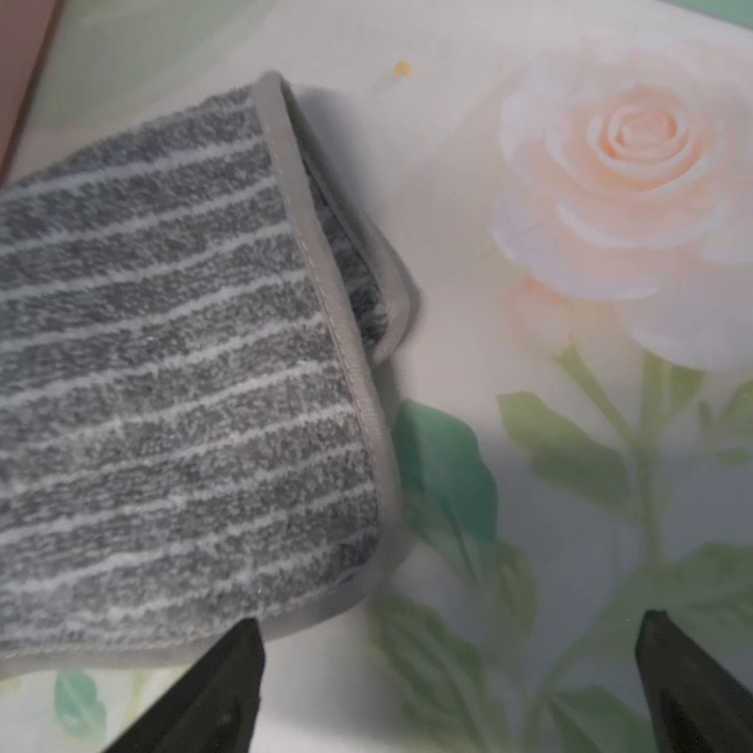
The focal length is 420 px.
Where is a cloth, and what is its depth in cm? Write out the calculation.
Location: (113, 461)
Opposite edges: (26, 179), (161, 663)
Size in pixels = √((161 - 26)² + (663 - 179)²) = 502 px
Actual size ≈ 13.9 cm
Depth = focal length · actual size / size in pixels = 420 · 13.9 / 502 = 11.6 cm
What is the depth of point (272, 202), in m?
0.127
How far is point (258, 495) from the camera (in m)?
0.119
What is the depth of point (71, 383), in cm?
11.6
